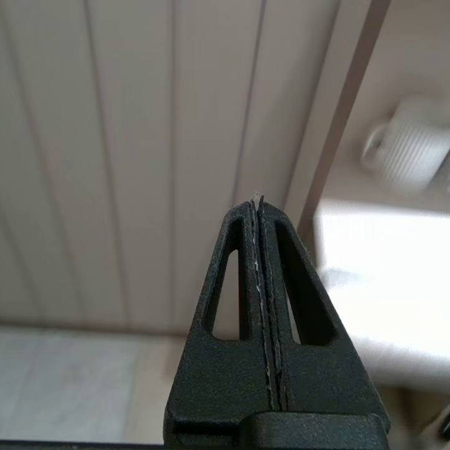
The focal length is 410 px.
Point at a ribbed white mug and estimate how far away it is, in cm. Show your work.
Location: (409, 141)
Opposite edges: (382, 184), (435, 102)
Apparent size = sqrt((435 - 382)**2 + (184 - 102)**2) = 98 px
True size ~ 14.8 cm
Depth = focal length * true size / apparent size = 410 * 14.8 / 98 = 61.9 cm
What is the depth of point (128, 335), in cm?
120.2
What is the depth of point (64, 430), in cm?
100.0
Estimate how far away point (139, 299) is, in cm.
107.1
